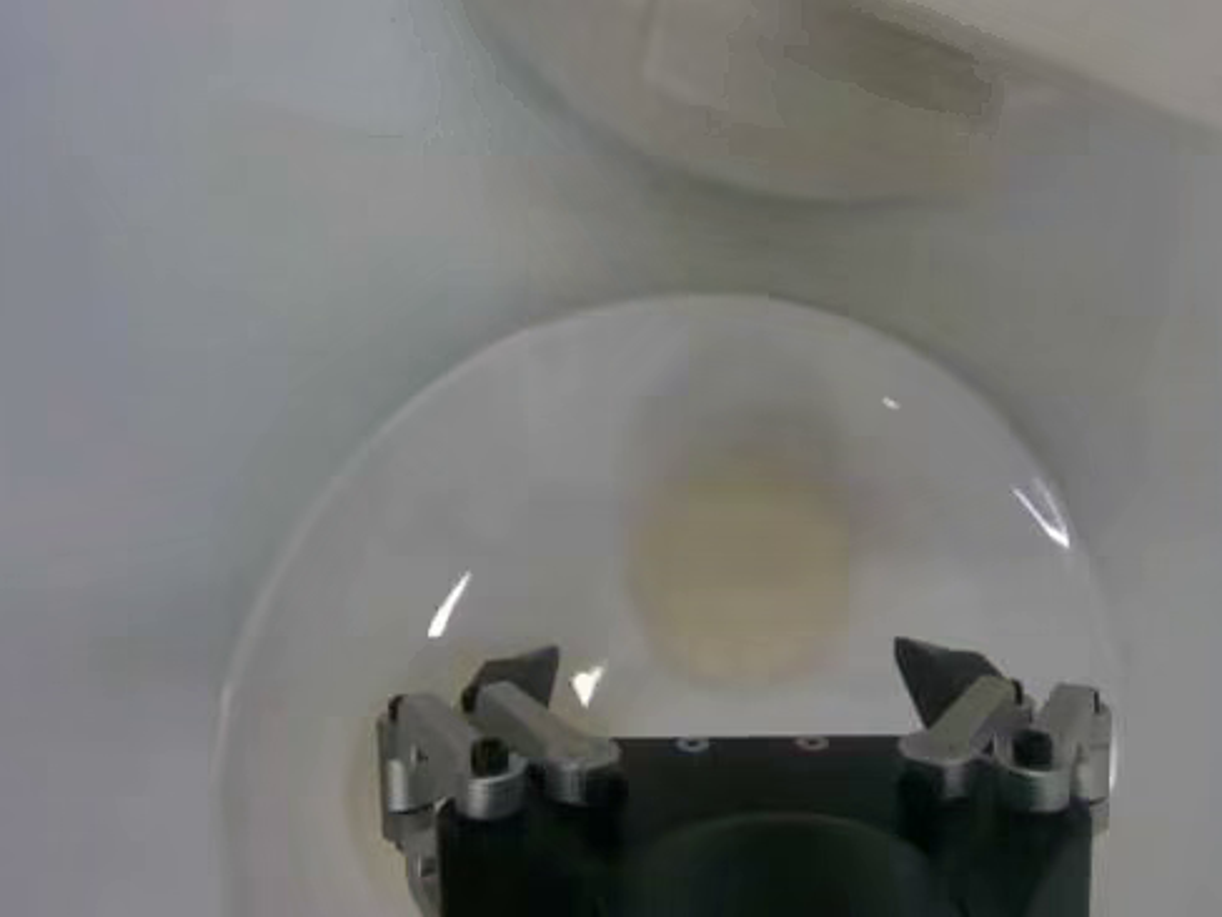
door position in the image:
No door in this image.
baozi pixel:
column 739, row 569
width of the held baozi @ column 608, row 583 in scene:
No held baozi in view.
